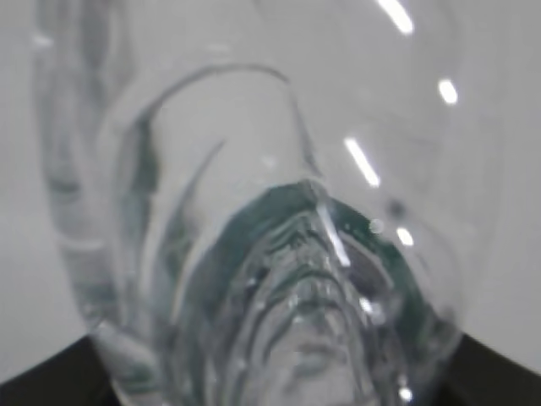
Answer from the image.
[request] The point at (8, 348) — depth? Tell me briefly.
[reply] Maybe 24.1 centimeters.
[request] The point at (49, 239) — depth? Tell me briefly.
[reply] Maybe 27.3 centimeters.
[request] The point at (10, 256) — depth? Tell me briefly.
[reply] Maybe 24.7 centimeters.
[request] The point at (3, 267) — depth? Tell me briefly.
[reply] Maybe 24.3 centimeters.
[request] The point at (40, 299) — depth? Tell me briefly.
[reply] Maybe 26.3 centimeters.
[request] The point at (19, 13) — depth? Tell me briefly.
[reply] Maybe 26.5 centimeters.
